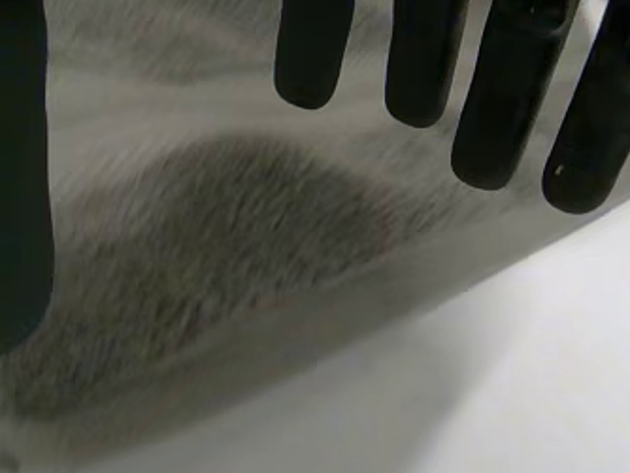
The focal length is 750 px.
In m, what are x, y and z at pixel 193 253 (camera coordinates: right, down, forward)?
(-0.031, 0.005, 0.190)

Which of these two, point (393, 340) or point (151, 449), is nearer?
point (151, 449)

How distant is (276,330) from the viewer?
0.18 m

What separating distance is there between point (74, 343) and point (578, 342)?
15.6 centimetres

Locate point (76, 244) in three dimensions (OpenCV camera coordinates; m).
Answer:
(-0.057, 0.002, 0.177)

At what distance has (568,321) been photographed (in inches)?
9.48

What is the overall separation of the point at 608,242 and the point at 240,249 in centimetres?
16.3

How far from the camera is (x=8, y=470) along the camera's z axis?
0.13 m

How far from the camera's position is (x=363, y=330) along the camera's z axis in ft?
0.65

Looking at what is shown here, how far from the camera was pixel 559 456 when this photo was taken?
19.7cm

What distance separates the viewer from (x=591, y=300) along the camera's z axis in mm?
256

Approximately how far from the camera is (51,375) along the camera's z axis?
15.1cm

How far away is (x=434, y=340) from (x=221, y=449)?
0.250 feet

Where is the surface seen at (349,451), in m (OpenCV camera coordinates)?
(0.008, 0.050, 0.170)

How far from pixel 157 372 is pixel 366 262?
78 millimetres

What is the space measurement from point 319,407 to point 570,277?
12.5cm

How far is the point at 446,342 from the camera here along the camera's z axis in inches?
8.24

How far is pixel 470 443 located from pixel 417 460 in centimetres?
1.9

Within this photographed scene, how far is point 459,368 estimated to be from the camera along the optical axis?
204 mm
